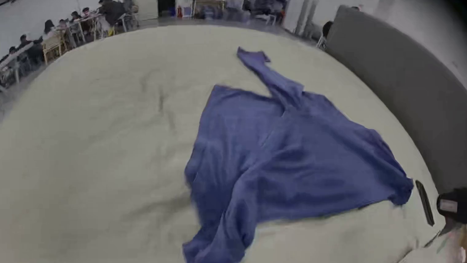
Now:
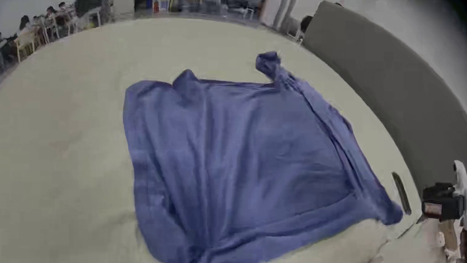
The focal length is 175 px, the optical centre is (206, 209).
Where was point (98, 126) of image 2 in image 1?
[125, 122]
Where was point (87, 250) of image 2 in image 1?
[105, 238]
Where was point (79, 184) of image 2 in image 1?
[104, 174]
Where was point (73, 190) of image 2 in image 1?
[97, 180]
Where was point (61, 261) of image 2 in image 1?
[78, 247]
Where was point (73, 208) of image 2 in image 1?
[96, 196]
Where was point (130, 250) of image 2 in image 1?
[148, 240]
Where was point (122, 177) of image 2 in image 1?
[146, 170]
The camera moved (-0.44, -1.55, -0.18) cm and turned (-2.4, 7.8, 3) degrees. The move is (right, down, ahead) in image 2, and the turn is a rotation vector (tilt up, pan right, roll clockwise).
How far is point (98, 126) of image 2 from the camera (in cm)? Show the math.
Same point in image 1: (125, 122)
Lens distortion: too large to triangulate
Depth by eye ≈ 23.7 cm
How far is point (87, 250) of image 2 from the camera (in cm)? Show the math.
Same point in image 1: (105, 238)
Lens distortion: too large to triangulate
Depth by eye ≈ 18.2 cm
